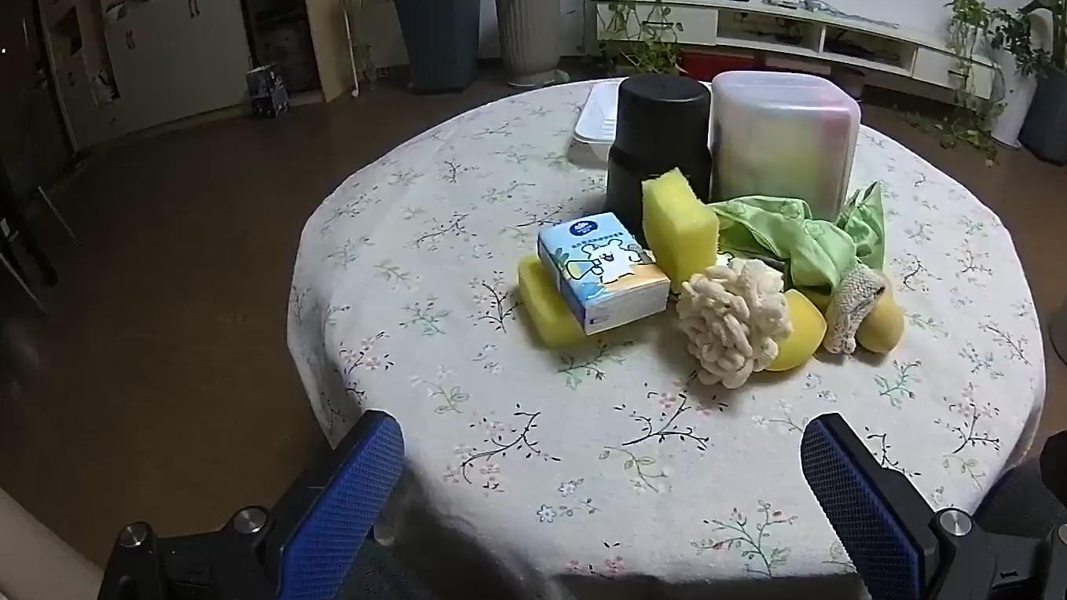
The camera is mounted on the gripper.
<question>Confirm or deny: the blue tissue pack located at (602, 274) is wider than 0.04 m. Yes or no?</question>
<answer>yes</answer>
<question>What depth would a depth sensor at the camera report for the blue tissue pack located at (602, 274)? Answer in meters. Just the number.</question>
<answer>0.27</answer>
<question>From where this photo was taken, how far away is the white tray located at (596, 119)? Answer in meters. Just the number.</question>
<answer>0.51</answer>
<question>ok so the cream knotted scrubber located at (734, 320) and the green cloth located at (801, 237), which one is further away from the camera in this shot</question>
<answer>green cloth</answer>
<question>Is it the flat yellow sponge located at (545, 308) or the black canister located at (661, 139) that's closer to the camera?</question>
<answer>flat yellow sponge</answer>
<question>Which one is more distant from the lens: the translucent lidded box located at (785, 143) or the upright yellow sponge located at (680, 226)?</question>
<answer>translucent lidded box</answer>
